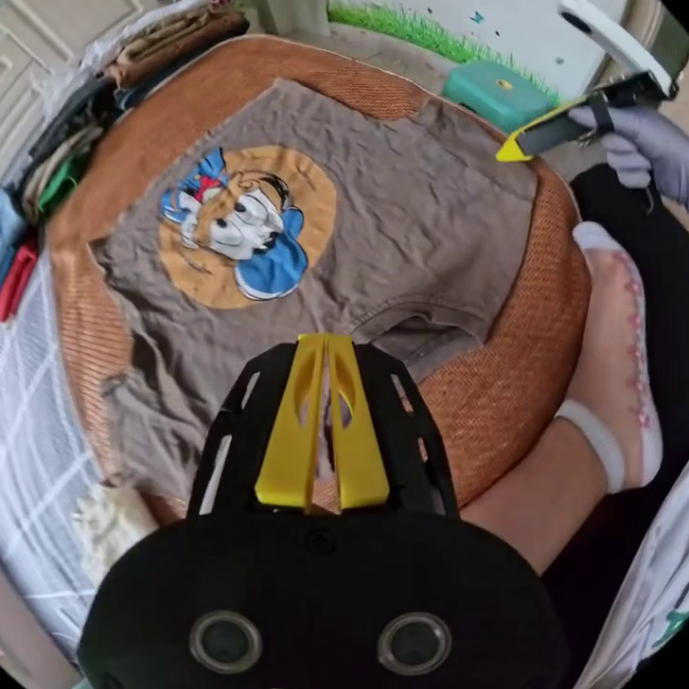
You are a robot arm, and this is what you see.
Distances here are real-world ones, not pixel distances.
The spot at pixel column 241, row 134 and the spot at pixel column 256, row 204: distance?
26.3cm
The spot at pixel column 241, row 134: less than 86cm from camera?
yes
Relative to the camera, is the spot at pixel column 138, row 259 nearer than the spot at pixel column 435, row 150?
no
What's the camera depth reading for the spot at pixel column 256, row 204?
47.0cm
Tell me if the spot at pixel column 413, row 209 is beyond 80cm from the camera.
no
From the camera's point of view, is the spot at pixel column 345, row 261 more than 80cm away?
no
